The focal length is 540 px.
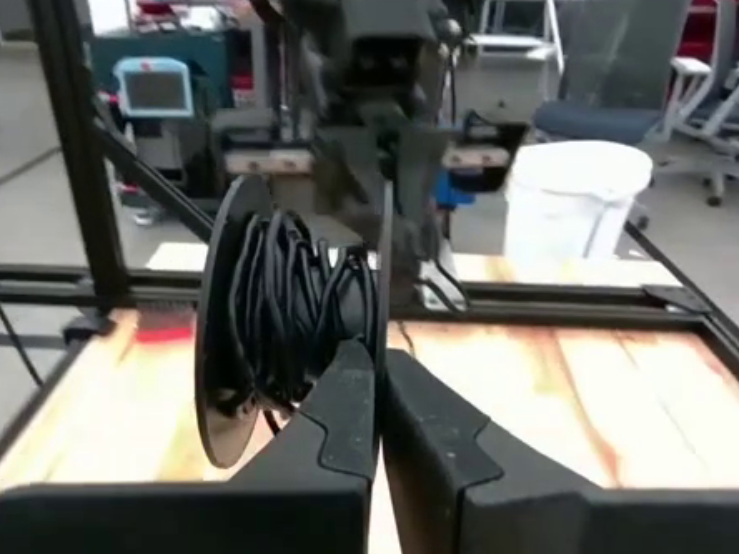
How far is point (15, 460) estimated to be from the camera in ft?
1.471

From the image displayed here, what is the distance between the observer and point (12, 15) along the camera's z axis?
5.004 metres

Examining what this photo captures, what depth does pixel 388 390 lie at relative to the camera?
88 mm

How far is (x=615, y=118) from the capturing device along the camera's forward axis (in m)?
2.440

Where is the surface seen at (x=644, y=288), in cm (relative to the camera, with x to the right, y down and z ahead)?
(35.0, 1.5, 71.6)

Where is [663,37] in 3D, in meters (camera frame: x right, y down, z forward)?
(1.323, -1.087, 2.533)

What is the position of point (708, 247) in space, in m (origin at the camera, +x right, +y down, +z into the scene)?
(1.572, -0.140, 2.632)

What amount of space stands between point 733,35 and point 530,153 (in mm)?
2139

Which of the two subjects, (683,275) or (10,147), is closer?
(683,275)

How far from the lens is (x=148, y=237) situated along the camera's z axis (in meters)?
2.453

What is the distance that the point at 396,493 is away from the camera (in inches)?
3.36

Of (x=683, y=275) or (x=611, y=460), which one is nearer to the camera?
(x=611, y=460)

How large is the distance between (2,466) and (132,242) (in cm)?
214.8

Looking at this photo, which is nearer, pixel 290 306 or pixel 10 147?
pixel 290 306

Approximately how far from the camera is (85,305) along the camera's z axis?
65.1 cm

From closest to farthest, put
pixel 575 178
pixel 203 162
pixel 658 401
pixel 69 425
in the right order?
1. pixel 69 425
2. pixel 658 401
3. pixel 575 178
4. pixel 203 162

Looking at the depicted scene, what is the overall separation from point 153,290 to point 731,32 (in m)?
3.531

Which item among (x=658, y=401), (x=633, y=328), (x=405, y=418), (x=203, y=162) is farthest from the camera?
(x=203, y=162)

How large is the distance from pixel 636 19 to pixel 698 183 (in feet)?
4.043

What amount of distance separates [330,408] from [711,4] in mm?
4198

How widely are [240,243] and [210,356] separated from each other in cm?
2.9

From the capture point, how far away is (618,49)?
269.1 centimetres

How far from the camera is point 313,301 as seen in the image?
0.127 metres
